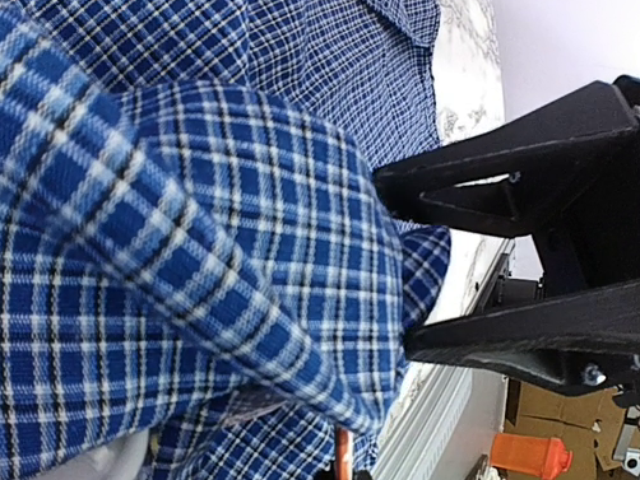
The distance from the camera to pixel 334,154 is 7.3 cm.
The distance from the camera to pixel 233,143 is 6.3 cm.
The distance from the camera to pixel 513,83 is 64.0 cm.
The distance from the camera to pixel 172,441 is 7.1 cm.
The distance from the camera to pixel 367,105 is 23.5 cm.
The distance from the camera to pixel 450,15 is 38.6 cm.
